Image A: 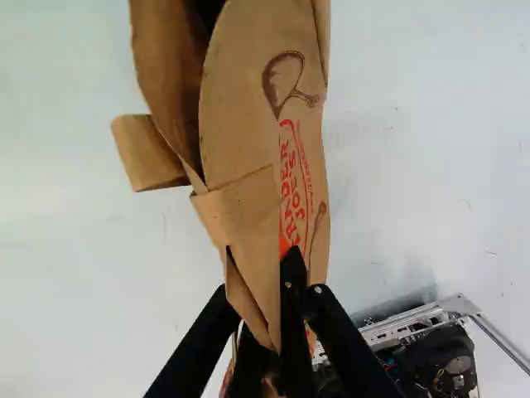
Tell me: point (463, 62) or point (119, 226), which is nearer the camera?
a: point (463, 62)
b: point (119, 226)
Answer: a
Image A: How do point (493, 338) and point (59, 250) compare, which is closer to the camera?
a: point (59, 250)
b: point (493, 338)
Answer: b
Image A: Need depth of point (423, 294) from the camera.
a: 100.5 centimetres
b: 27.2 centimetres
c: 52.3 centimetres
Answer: c
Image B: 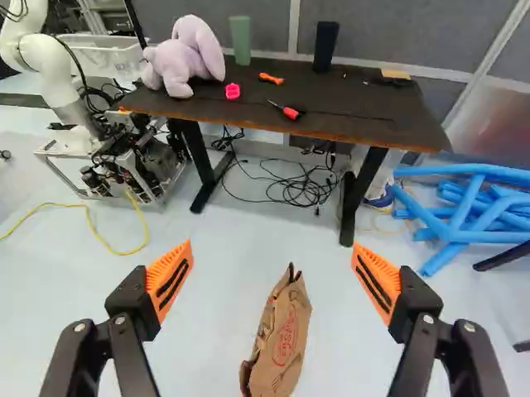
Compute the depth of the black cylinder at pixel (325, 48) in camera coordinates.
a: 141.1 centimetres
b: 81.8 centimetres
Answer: b
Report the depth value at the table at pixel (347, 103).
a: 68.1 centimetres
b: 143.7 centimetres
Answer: a
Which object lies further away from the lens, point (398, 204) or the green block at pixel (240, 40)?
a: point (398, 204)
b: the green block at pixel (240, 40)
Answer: a
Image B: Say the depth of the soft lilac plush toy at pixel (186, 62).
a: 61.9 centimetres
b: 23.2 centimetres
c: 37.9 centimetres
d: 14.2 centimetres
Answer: a
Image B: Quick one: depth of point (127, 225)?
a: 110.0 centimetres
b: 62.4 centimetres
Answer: a
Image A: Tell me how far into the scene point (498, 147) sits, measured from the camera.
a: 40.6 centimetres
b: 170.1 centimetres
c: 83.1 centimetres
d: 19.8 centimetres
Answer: a
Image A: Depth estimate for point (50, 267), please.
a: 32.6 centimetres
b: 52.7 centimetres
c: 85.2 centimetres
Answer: b
